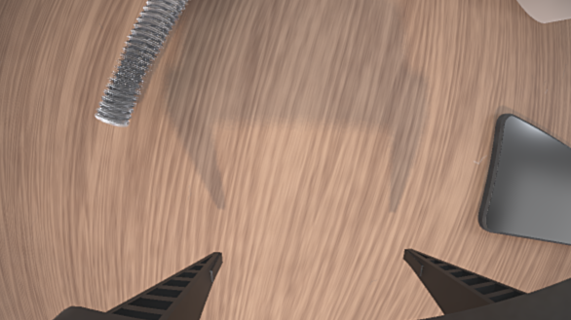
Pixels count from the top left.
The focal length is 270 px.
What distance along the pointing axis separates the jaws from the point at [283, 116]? 1 inch.
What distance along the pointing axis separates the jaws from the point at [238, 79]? 1 inch.
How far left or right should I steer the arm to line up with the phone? Right 6 inches.
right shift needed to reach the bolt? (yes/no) No.
